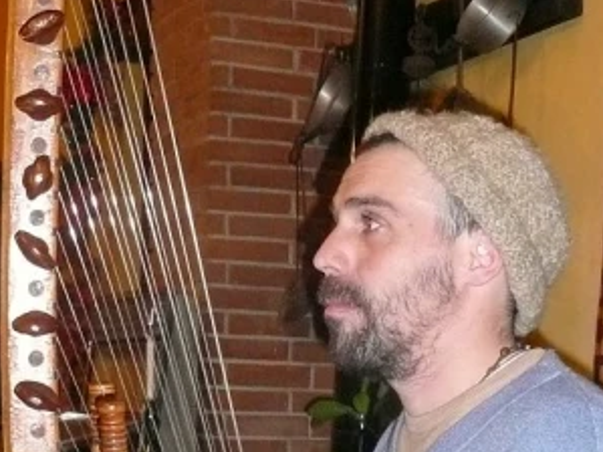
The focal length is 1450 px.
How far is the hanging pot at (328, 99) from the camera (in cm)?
358.0
